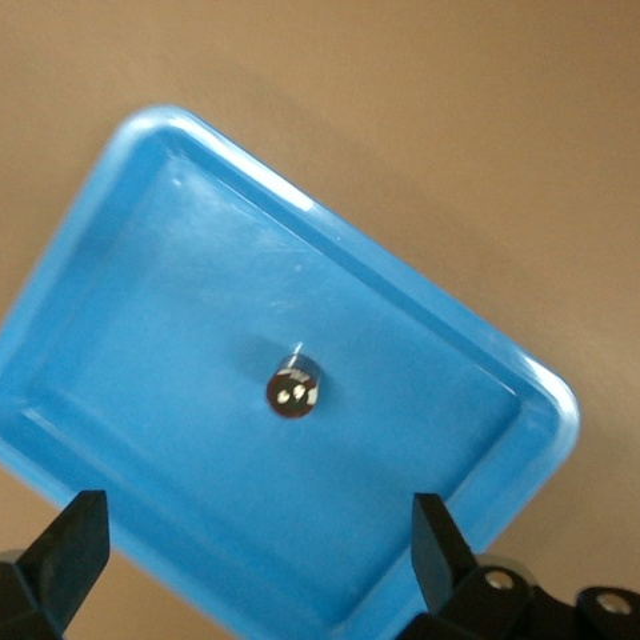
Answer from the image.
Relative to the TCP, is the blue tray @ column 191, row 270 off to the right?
no

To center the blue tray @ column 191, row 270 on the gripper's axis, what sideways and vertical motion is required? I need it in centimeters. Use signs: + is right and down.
[-5.7, -8.3]

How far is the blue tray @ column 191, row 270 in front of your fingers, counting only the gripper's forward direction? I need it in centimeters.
18.7

